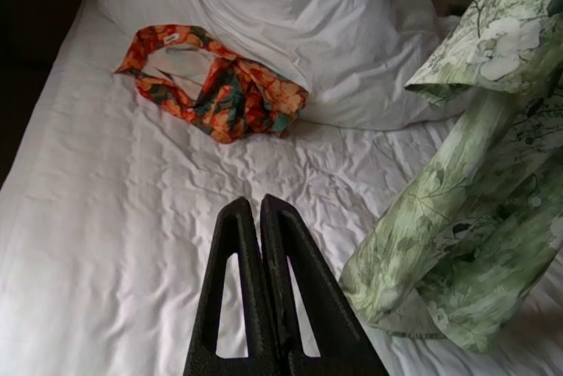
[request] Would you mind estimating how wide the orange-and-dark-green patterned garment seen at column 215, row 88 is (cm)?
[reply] Roughly 18.8 centimeters.
